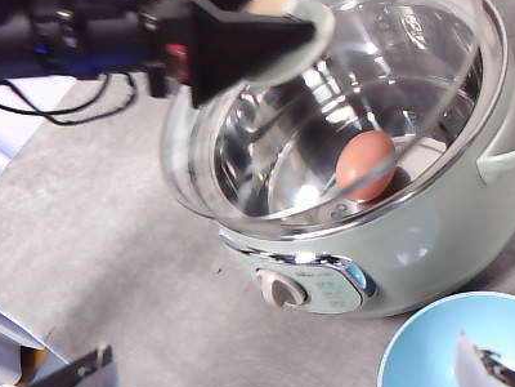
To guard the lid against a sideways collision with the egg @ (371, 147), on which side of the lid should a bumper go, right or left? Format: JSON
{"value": "right"}
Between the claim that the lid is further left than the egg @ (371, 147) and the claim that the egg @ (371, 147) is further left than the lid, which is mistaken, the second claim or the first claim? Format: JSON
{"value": "the second claim"}
